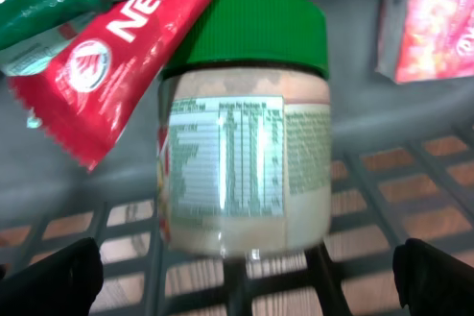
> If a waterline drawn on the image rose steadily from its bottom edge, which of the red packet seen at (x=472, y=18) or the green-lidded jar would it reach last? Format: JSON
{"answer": "the red packet"}
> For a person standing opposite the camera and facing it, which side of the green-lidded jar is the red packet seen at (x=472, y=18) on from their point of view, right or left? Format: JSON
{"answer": "left"}
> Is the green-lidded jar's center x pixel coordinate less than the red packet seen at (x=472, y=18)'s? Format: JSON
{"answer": "yes"}
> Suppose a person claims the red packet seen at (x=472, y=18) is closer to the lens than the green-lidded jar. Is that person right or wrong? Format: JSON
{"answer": "wrong"}
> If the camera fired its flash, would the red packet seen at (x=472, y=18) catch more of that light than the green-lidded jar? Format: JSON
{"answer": "no"}
